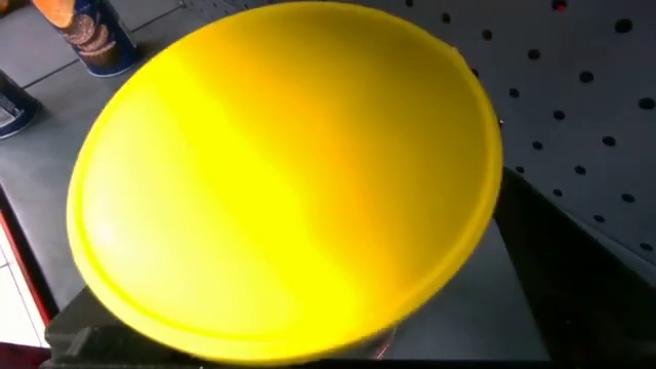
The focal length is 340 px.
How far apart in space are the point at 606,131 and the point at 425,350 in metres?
0.154

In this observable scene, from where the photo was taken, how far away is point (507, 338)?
8.11 inches

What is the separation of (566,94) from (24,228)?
1.307 ft

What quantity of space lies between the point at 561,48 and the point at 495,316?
0.158 metres

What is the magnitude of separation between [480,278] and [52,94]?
0.467 meters

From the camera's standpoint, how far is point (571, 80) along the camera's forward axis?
15.5 cm

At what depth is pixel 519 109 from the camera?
0.608 ft

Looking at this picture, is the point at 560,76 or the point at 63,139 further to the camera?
the point at 63,139

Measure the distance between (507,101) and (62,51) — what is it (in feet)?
1.660

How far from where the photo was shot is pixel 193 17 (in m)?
0.439

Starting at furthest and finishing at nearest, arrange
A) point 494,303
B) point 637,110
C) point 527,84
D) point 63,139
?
point 63,139 > point 494,303 > point 527,84 > point 637,110

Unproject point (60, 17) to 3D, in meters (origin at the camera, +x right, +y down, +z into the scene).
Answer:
(-0.259, -0.161, 0.328)

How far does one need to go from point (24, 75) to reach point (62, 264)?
0.284 metres

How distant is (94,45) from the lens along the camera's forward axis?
358 millimetres

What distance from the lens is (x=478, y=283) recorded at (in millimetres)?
224

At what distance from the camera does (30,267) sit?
26.5 cm

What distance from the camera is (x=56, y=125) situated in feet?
1.142

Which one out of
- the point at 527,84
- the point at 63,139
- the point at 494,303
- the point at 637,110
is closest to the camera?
the point at 637,110

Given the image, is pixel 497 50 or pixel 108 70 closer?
pixel 497 50

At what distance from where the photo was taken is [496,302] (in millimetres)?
218

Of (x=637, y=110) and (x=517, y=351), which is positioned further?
(x=517, y=351)

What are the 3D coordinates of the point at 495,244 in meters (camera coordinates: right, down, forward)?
(0.120, 0.044, 0.238)

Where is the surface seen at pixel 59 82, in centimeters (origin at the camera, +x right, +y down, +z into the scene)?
(-30.7, -11.6, 38.7)
